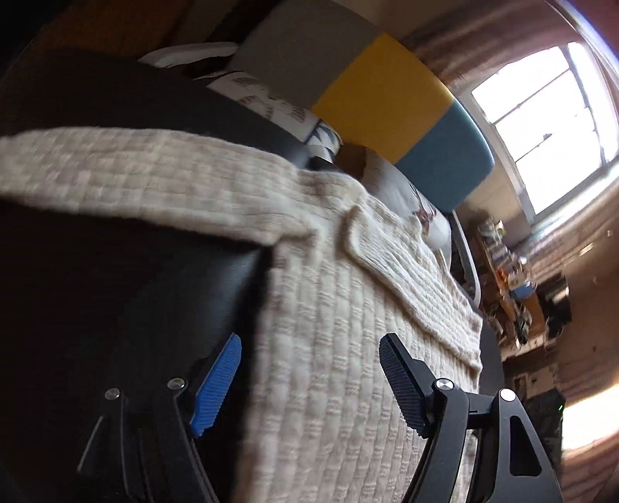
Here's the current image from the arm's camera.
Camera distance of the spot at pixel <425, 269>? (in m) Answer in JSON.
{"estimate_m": 0.358}
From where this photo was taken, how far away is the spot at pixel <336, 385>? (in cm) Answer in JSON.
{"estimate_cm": 17.0}
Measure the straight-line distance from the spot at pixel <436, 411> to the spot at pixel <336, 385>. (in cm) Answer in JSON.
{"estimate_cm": 11.8}
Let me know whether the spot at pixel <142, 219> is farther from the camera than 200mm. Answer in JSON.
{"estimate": false}
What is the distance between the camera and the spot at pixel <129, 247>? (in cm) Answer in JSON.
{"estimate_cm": 14.0}
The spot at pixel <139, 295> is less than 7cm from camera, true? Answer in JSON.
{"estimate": false}
